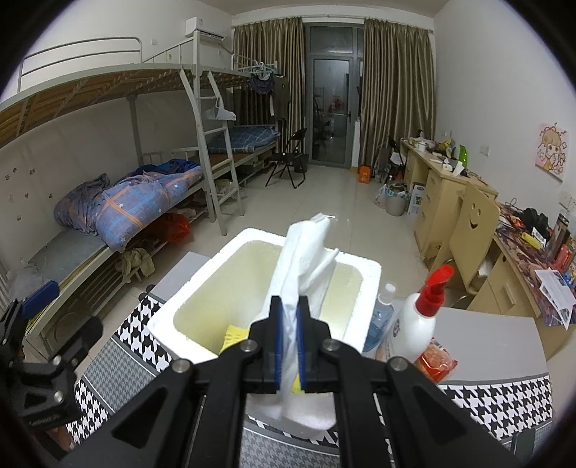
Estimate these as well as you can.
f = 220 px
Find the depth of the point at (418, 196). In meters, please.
2.05

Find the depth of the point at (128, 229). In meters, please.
0.96

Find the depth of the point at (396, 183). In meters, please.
2.12

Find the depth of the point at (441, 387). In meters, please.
0.22

